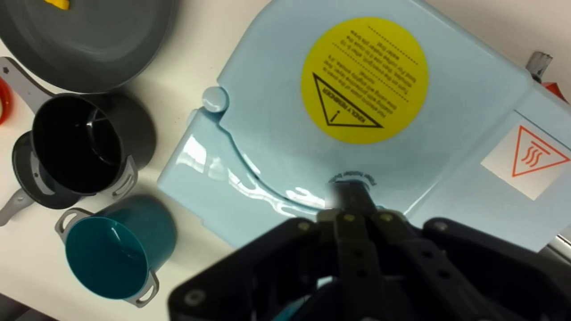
- Could you tell me the width of the yellow sticker @ (365, 80), in cm? Just the number.
= 6.5
- Given the black pot @ (75, 142) and the lid @ (277, 111), return the one closer to the camera.
= lid
- What distance separates the yellow sticker @ (365, 80) from the camera, in cm? Just the number.
= 17.2
- Quick check: how far is the black pot @ (75, 142) from the lid @ (277, 111), in cm? Just the number.
= 35.2
